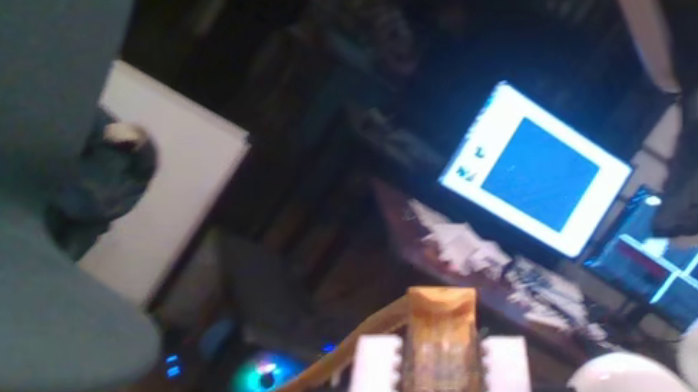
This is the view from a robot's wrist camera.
Prompt: Looking at the lit monitor at 533,168, how wide is it? Reply in plain English.
Response: Approximately 0.29 metres.

Prompt: The lit monitor at 533,168 length? Reply in plain English.
Response: 0.42 metres end to end.

Prompt: which is nearer, the plug at 437,358 or the grey-blue chair at 50,165
Reply in plain English.
Response: The plug, it seems.

